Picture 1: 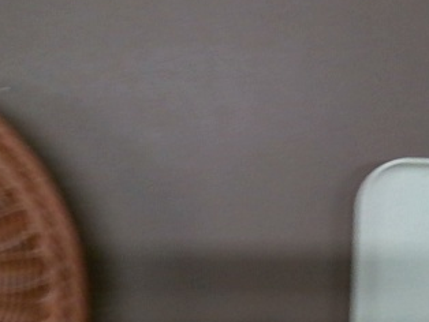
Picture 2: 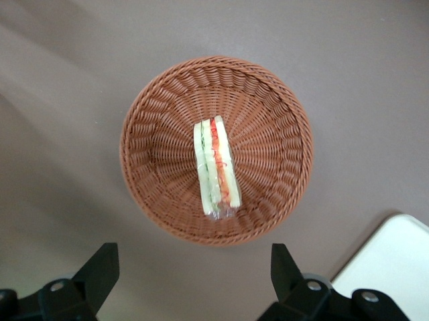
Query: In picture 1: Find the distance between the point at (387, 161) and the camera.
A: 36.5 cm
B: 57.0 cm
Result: A
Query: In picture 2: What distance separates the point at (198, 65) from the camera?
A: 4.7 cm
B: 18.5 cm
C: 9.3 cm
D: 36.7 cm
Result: D
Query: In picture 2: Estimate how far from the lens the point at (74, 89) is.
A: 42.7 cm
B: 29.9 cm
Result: A
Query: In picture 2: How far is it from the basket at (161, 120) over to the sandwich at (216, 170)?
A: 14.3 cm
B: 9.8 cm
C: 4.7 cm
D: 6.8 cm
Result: A
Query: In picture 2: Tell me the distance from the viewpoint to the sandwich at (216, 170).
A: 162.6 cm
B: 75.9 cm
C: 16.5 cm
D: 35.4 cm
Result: D
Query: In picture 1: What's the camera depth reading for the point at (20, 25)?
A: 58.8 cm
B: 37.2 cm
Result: B
